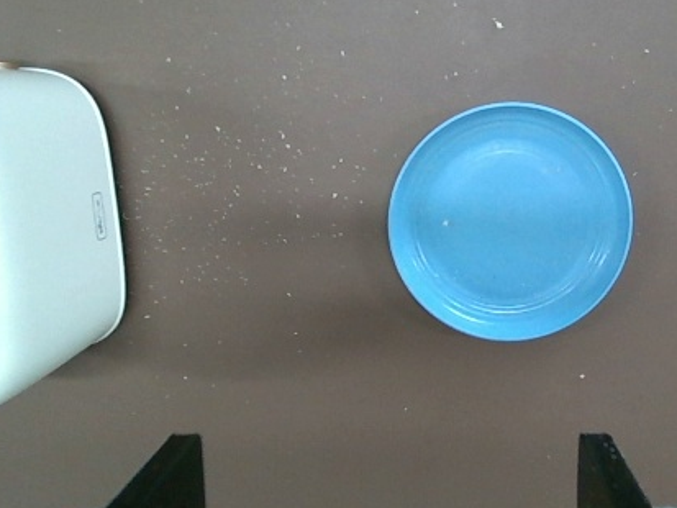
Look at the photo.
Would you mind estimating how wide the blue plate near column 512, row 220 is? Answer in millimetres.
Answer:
200 mm
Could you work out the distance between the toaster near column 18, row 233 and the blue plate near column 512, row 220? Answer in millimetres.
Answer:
354 mm
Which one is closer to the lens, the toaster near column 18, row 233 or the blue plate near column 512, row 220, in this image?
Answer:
the toaster
